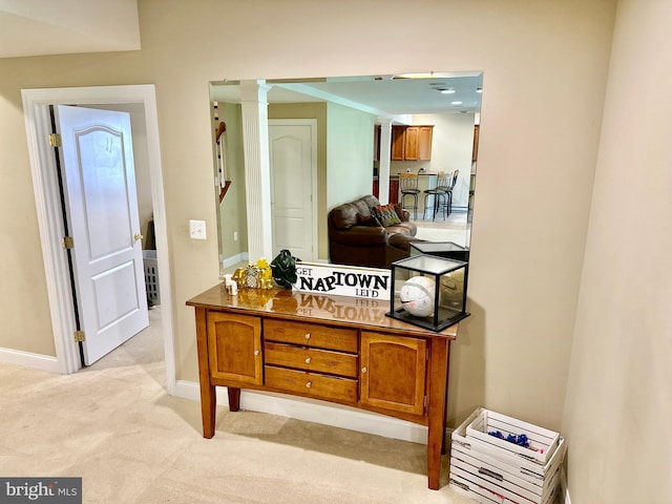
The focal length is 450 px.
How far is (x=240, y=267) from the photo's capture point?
2.69 metres

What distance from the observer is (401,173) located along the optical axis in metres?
2.53

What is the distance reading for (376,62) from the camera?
221cm

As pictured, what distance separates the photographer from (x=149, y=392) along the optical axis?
3.06 meters

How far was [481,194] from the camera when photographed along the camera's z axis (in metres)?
2.19

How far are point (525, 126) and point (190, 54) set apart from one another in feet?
5.90

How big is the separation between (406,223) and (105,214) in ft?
8.06

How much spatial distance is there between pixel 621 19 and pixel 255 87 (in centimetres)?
169

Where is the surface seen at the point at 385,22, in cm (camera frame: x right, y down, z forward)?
(24, -109, 215)

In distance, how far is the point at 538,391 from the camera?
2.28m

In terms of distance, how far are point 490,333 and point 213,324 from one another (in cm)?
144

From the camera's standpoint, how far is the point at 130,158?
3867 millimetres

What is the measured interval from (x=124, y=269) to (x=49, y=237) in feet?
2.62

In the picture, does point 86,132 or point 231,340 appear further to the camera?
point 86,132

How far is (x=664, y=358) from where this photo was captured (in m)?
1.19

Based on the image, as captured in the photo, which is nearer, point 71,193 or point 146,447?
point 146,447

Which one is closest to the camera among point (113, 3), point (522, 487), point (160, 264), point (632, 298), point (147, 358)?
point (632, 298)

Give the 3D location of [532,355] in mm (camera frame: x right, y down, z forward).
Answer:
(985, 518, 2258)

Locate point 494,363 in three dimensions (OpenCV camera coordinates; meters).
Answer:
(0.82, 0.58, 2.34)

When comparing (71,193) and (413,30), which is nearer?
(413,30)

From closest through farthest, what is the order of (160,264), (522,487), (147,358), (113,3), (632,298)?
(632,298) < (522,487) < (113,3) < (160,264) < (147,358)

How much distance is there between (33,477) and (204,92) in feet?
7.14

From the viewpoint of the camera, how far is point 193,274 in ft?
9.17
